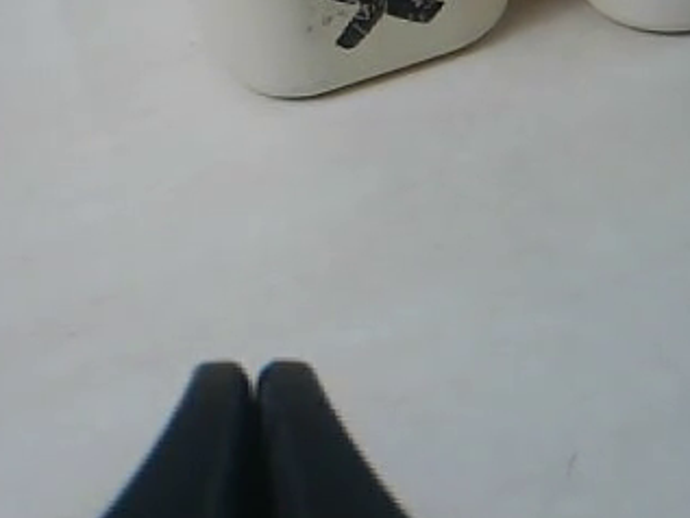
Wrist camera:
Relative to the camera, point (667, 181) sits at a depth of 483 mm.
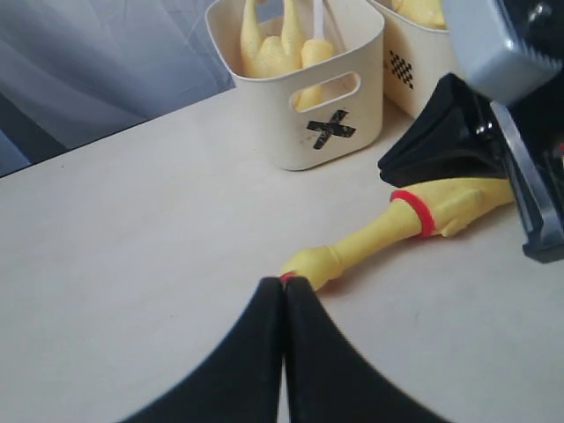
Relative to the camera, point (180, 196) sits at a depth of 558 mm.
